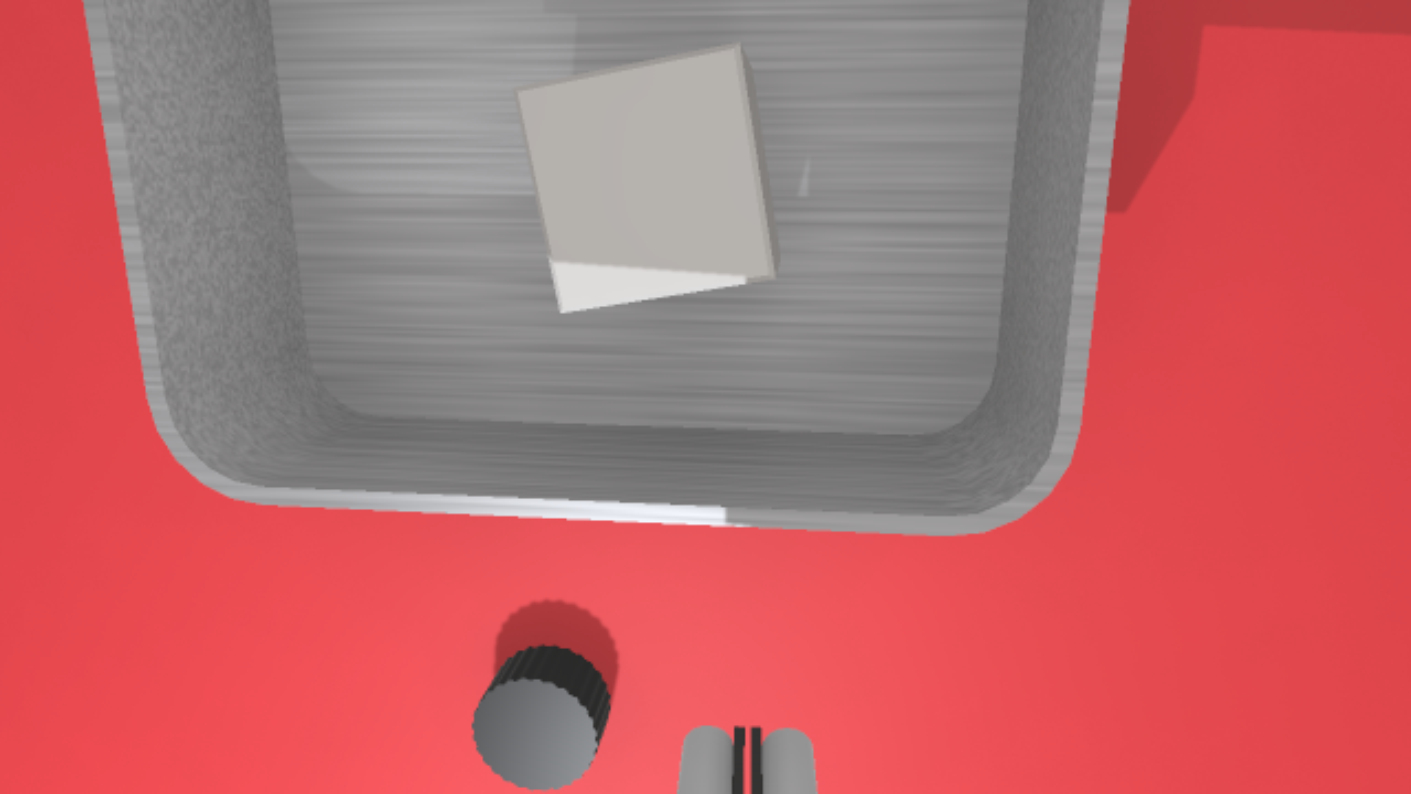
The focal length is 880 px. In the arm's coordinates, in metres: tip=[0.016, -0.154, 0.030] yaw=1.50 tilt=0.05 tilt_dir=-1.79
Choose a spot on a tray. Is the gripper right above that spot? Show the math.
Tray: pixel (437, 327)
Where the gripper would land: (763, 615)
Offset right in the image ≈ -0.067 m
Offset up in the image ≈ 0.061 m
Image right, in the arm's axes = (cos(yaw), sin(yaw)) = (cos(1.50), sin(1.50)) = (0.071, 0.997)
Image up, in the arm's axes = (-sin(yaw), cos(yaw)) = (-0.997, 0.071)
Move = offset right × image right + offset up × image up = -0.067 × (0.071, 0.997) + 0.061 × (-0.997, 0.071) = (-0.066, -0.062) m
Goal = tip + move = (0.016, -0.154) + (-0.066, -0.062) = (-0.050, -0.216) m
Distance to move = √((-0.066)² + (-0.062)²) = 0.091 m
Lined up (within 0.02 m)? 0.091 ≥ 0.02, so no
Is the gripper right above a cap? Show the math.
Cap: pixel (543, 717)
Where the gripper would land: (763, 615)
Offset right in the image ≈ -0.046 m
Offset up in the image ≈ -0.019 m
Image right, in the arm's axes = (cos(yaw), sin(yaw)) = (cos(1.50), sin(1.50)) = (0.071, 0.997)
Image up, in the arm's axes = (-sin(yaw), cos(yaw)) = (-0.997, 0.071)
Move = offset right × image right + offset up × image up = -0.046 × (0.071, 0.997) + (-0.019) × (-0.997, 0.071) = (0.016, -0.047) m
Goal = tip + move = (0.016, -0.154) + (0.016, -0.047) = (0.032, -0.201) m
Distance to move = √(0.016² + (-0.047)²) = 0.050 m
Lined up (within 0.02 m)? 0.050 ≥ 0.02, so no
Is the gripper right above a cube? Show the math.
Cube: pixel (651, 177)
Where the gripper would land: (763, 615)
Offset right in the image ≈ -0.016 m
Offset up in the image ≈ 0.091 m
Image right, in the arm's axes = (cos(yaw), sin(yaw)) = (cos(1.50), sin(1.50)) = (0.071, 0.997)
Image up, in the arm's axes = (-sin(yaw), cos(yaw)) = (-0.997, 0.071)
Move = offset right × image right + offset up × image up = -0.016 × (0.071, 0.997) + 0.091 × (-0.997, 0.071) = (-0.092, -0.009) m
Goal = tip + move = (0.016, -0.154) + (-0.092, -0.009) = (-0.076, -0.163) m
Distance to move = √((-0.092)² + (-0.009)²) = 0.092 m
Lined up (within 0.02 m)? 0.092 ≥ 0.02, so no
